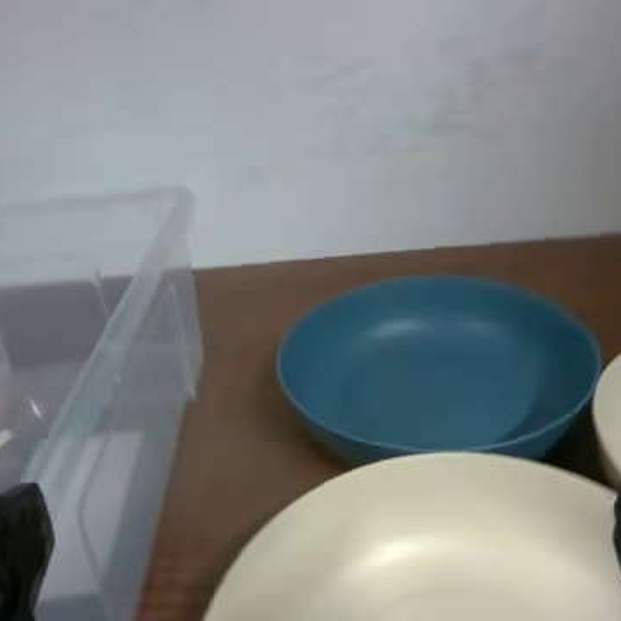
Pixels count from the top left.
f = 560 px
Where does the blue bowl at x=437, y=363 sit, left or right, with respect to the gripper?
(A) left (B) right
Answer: B
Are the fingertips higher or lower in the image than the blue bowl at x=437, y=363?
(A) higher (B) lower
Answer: B
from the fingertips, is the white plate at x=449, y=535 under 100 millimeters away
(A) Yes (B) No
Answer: B
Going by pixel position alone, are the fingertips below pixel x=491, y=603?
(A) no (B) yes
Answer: A
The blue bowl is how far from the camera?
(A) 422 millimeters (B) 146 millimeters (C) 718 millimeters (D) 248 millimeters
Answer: A
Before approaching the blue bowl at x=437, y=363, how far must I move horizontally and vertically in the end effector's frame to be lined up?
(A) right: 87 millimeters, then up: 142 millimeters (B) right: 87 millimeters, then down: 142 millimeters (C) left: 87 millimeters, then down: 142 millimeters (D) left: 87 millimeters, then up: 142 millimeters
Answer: B
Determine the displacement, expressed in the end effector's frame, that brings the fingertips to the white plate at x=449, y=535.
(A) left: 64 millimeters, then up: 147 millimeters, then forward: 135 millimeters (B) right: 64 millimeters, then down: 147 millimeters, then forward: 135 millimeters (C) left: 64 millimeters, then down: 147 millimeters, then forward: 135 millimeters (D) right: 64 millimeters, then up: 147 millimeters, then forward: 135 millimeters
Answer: B
